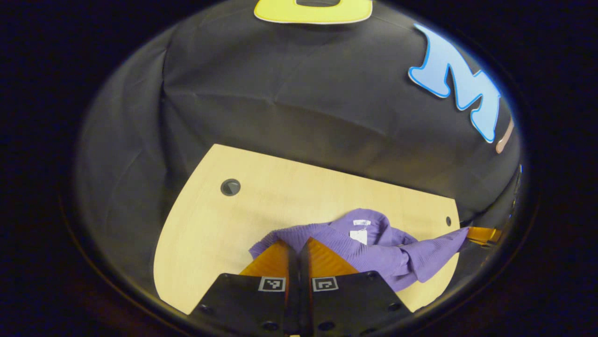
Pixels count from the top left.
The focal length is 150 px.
Along the camera's viewing axis, pixel 416,199 is 460 millimetres out.
Along the camera's viewing axis, pixel 235,230 is 344 millimetres out.
Along the camera's viewing axis, pixel 230,221 is 360 millimetres out.
Along the camera's viewing axis, pixel 379,213 is 375 millimetres out.
